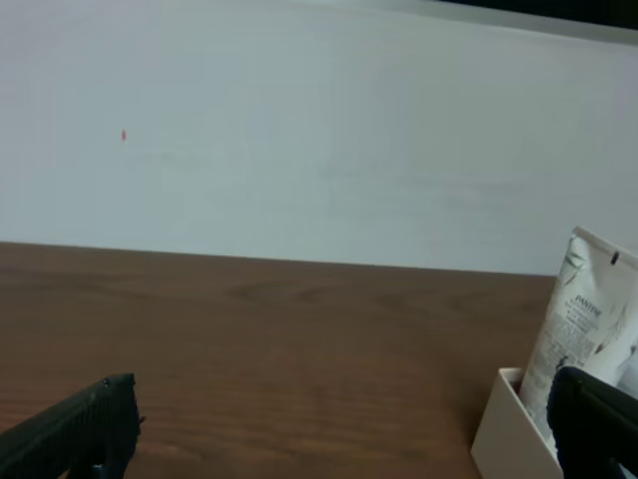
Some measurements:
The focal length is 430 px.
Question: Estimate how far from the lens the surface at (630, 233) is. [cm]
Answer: 66.6 centimetres

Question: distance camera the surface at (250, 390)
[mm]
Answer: 406 millimetres

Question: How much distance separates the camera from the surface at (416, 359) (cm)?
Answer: 46.9 centimetres

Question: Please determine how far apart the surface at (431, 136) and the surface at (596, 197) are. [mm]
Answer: 283 millimetres

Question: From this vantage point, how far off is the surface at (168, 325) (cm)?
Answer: 48.2 centimetres

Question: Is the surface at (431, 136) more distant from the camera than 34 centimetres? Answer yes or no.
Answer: Yes

